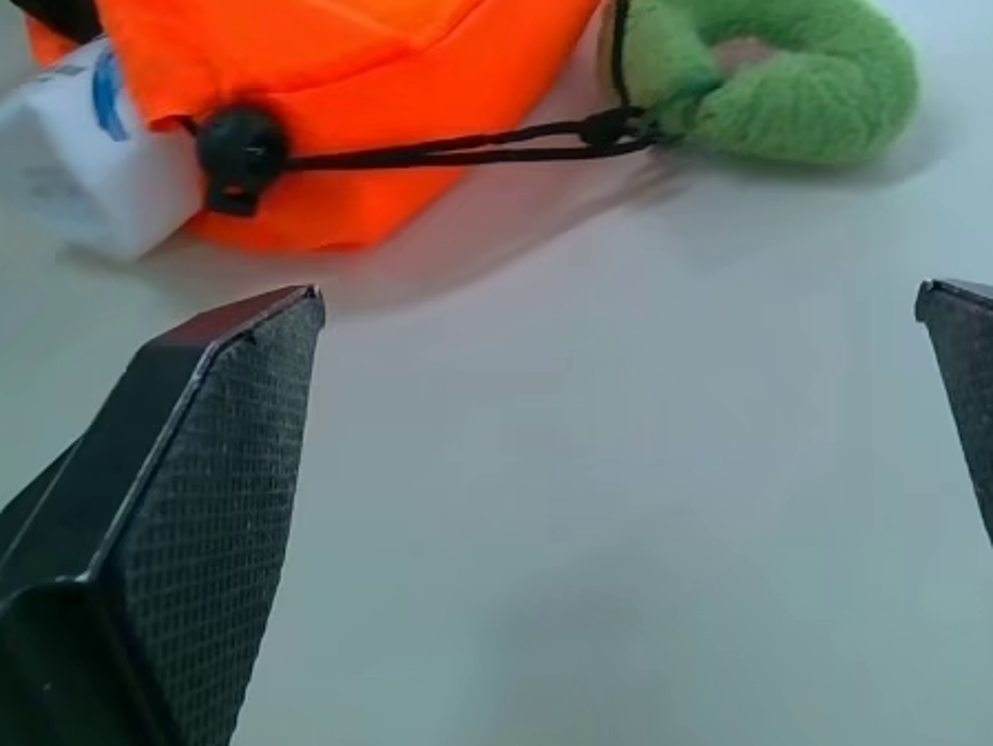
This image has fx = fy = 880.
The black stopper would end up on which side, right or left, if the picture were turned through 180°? right
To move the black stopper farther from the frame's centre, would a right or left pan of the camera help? right
